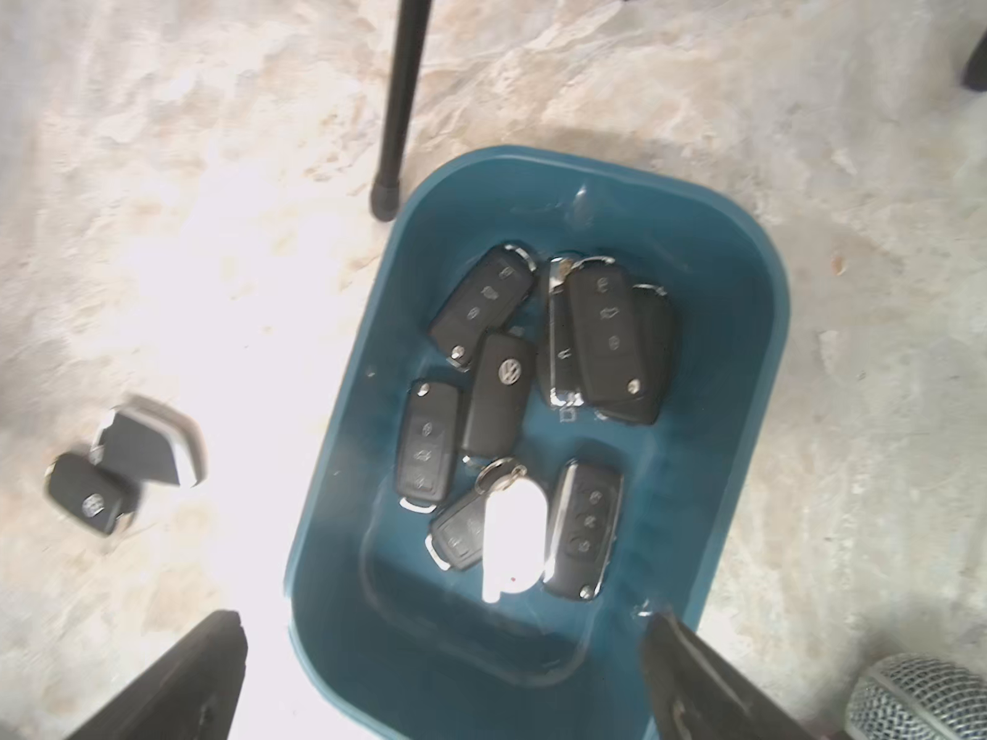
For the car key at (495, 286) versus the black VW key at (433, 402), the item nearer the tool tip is the black VW key.
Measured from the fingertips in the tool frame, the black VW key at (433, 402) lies 0.2 inches left, 1.0 inches down and 5.7 inches forward.
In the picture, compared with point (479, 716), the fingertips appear higher.
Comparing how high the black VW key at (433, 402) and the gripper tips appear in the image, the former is higher.
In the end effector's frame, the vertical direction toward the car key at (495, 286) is up.
